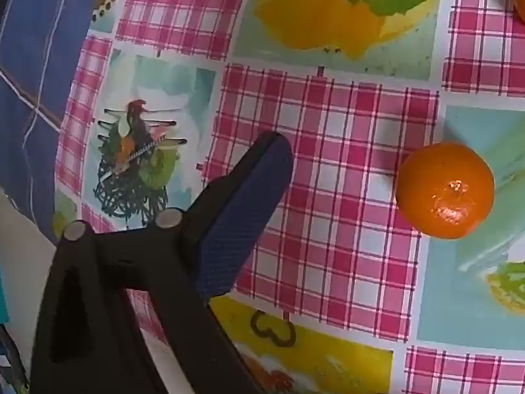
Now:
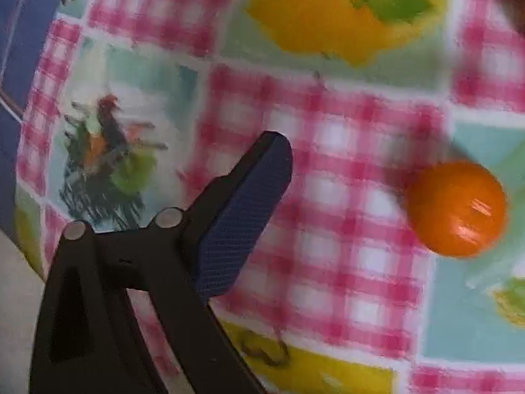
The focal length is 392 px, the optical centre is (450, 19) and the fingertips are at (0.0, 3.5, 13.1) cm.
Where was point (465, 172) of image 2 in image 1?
[451, 154]
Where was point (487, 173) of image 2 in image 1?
[475, 155]
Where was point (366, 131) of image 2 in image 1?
[365, 120]
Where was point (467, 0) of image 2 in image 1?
out of view
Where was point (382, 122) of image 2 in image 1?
[380, 110]
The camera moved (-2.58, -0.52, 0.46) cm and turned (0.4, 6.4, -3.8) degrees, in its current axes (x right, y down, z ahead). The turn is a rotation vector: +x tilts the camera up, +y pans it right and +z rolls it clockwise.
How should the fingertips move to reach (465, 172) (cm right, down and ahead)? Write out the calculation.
Same point in image 1: (451, 154)
Lens distortion: small
Corrected for the turn = (451, 154) rotated by (-0.4, -6.4, 3.8) degrees = (398, 156)
Shift in x = 398 - 465 = -67 px
Pixels from centre = 398 - 450 = -52 px
Depth = (focal length * move right - pixels from centre * move ahead) / shift = (392 * (-2.58) - (-52) * 0.46) / (-67) = (-1011.36 - (-23.92)) / (-67) = -987.44 / (-67) = 14.7 cm
Right of the camera ≈ 0.6 cm
Down from the camera ≈ 6.1 cm
Offset = (right, down, depth) - fingertips = (0.6, 6.1, 14.7) - (0.0, 3.5, 13.1) = (0.6, 2.6, 1.6) cm
Would closing now pinch that exact spot? no
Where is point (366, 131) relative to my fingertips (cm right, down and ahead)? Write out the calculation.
Same point in image 1: (365, 120)
Lens distortion: small
Corrected for the turn = (365, 120) rotated by (-0.4, -6.4, 3.8) degrees = (311, 119)
Shift in x = 311 - 366 = -55 px
Pixels from centre = 311 - 450 = -139 px
Depth = (focal length * move right - pixels from centre * move ahead) / shift = (392 * (-2.58) - (-139) * 0.46) / (-55) = (-1011.36 - (-63.94)) / (-55) = -947.42 / (-55) = 17.2 cm
Right of the camera ≈ -3.9 cm
Down from the camera ≈ 5.2 cm
Offset = (right, down, depth) - fingertips = (-3.9, 5.2, 17.2) - (0.0, 3.5, 13.1) = (-3.9, 1.7, 4.1) cm
Would closing now pinch that exact spot? no
